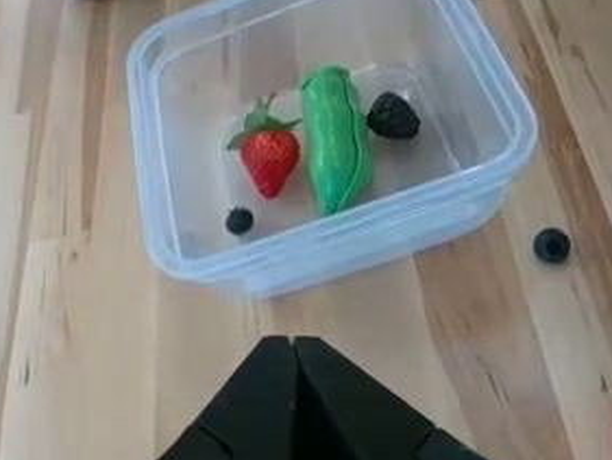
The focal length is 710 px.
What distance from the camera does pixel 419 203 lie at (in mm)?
288

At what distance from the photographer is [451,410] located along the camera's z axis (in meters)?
0.29

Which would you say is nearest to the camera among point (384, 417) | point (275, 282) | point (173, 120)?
point (384, 417)

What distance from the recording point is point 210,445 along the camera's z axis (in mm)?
69

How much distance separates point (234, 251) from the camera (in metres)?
0.29

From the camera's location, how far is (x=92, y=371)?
347 millimetres

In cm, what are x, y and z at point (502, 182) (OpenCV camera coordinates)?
(7.5, -1.8, 28.3)

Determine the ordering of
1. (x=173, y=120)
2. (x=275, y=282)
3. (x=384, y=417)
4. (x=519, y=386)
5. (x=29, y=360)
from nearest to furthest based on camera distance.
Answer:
(x=384, y=417), (x=519, y=386), (x=275, y=282), (x=29, y=360), (x=173, y=120)

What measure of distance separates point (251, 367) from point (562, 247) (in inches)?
10.04

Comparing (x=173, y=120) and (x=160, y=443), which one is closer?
(x=160, y=443)

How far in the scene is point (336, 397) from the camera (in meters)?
0.08

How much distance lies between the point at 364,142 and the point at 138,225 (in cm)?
13.4

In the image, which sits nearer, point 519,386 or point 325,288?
point 519,386

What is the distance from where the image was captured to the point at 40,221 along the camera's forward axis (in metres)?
0.41

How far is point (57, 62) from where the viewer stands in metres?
0.49

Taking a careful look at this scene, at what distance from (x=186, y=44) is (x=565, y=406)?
10.08 inches

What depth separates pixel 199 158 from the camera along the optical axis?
0.41 m

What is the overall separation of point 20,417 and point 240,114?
0.21m

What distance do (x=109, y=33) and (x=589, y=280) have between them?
0.36 meters

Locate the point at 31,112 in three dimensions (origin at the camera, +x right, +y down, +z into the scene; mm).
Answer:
(-189, -81, 472)

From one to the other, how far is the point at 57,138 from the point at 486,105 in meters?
0.28

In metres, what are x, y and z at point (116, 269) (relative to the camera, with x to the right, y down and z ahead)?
(-0.105, 0.022, 0.379)

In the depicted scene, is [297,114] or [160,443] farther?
[297,114]
